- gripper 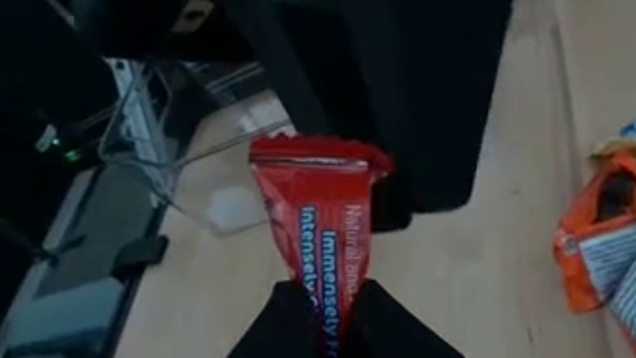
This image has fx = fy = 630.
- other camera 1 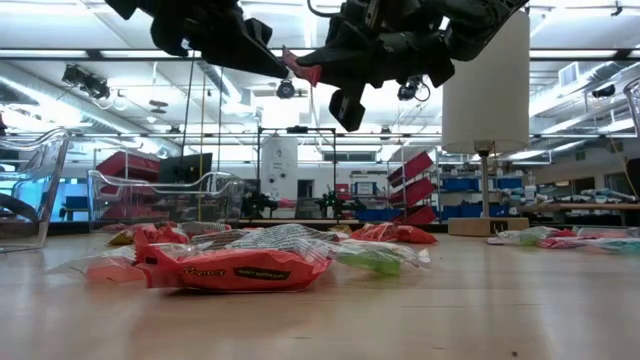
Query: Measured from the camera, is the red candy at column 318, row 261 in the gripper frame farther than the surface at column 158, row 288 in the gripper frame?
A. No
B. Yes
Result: A
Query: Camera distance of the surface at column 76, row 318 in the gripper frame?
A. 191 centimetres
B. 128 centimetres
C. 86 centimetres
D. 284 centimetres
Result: C
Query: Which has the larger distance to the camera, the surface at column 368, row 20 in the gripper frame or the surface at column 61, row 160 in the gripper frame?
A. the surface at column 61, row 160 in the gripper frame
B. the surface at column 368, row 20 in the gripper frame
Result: A
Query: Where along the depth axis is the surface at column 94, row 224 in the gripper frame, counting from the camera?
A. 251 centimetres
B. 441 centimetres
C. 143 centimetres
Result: A
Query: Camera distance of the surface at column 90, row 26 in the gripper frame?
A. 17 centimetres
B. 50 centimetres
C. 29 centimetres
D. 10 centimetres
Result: A
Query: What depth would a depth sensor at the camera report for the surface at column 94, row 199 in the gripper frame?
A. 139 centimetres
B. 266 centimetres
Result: B
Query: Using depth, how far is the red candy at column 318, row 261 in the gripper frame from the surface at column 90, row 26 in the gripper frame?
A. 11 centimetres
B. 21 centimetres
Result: A
